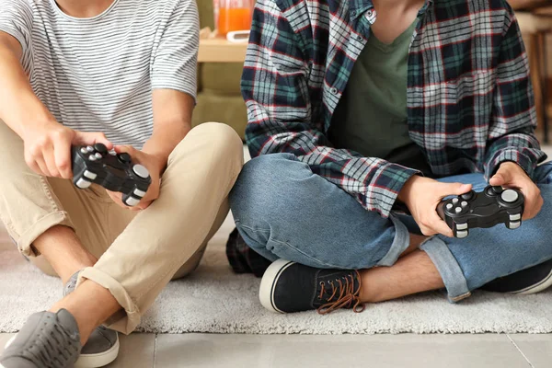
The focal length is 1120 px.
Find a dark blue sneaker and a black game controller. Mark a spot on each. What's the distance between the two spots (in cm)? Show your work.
Dark blue sneaker: at (309, 289), depth ≈ 231.7 cm
Black game controller: at (483, 210), depth ≈ 213.2 cm
Offset in the image plane ≈ 36.6 cm
Depth offset = 231.7 - 213.2 = 18.5 cm
Straight-line distance = √(offset in the image plane² + depth offset²) = √(36.6² + 18.5²) = 41.0 cm
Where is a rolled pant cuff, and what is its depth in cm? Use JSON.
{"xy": [119, 297], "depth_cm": 204.9}
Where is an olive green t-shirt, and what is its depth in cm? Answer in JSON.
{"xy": [378, 105], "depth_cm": 243.4}
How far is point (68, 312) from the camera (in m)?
2.00
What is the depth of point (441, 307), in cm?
234.3
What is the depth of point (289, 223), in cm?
226.6
